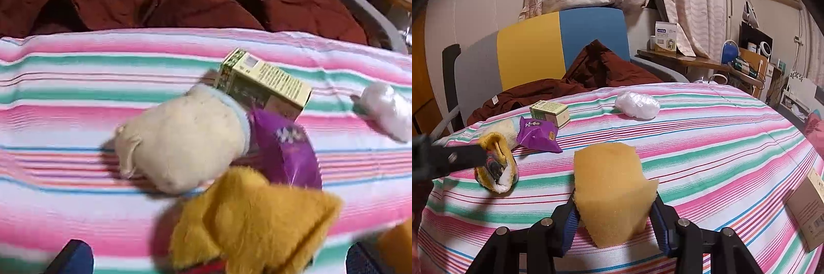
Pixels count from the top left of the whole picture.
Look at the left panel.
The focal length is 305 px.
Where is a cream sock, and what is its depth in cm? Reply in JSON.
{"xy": [182, 144], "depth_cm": 15.6}
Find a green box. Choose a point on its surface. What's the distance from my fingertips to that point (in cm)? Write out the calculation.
Where the fingertips would meet: at (218, 232), depth ≈ 13.1 cm
Green box: at (266, 84), depth ≈ 21.9 cm
Forward = object depth − fingertip depth = 21.9 − 13.1 = 8.8 cm
Right of the fingertips ≈ 3.6 cm
Down from the fingertips ≈ -8.6 cm
Distance = √(forward² + right² + down²) = √(8.8² + 3.6² + (-8.6)²) = 12.8 cm
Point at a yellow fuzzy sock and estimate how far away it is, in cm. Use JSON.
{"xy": [251, 233], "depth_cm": 12.3}
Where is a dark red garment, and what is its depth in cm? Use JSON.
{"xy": [142, 0], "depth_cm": 60.2}
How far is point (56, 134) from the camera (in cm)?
18.2
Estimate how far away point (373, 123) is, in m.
0.28
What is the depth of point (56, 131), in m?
0.18
